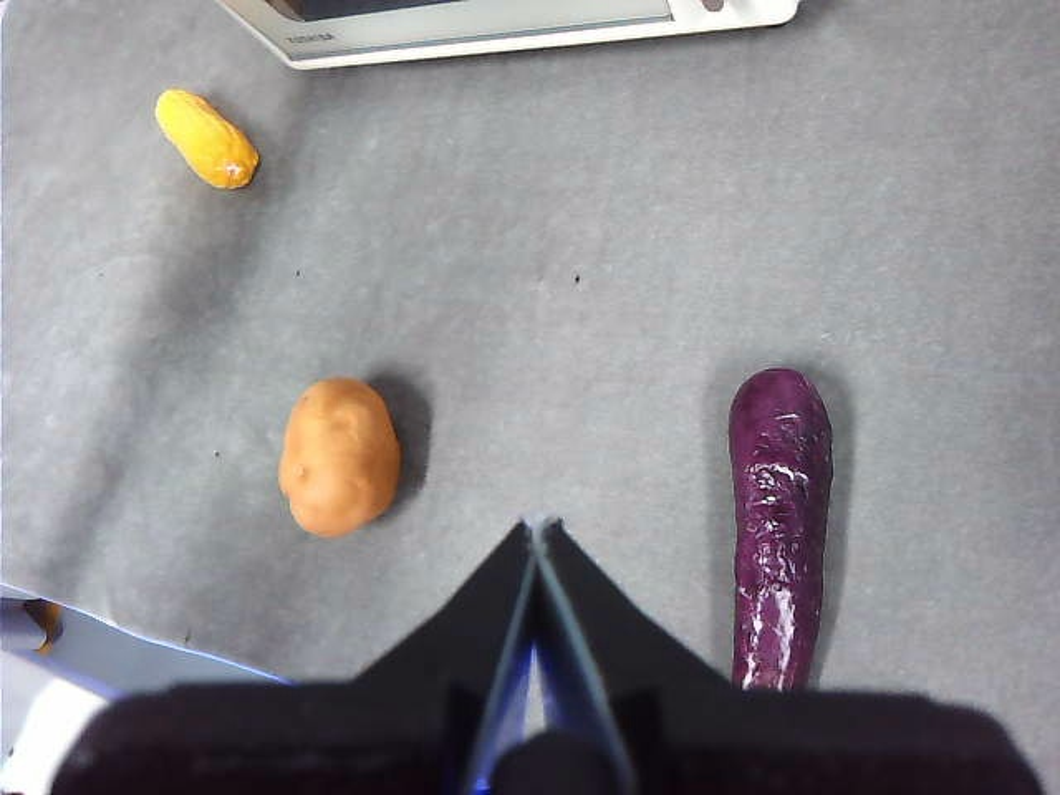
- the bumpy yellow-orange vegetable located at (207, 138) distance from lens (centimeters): 55
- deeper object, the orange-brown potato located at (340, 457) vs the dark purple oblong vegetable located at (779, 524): orange-brown potato
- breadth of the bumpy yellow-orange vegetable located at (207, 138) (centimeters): 4
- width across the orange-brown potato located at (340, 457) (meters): 0.07
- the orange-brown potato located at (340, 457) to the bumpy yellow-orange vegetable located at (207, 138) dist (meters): 0.30
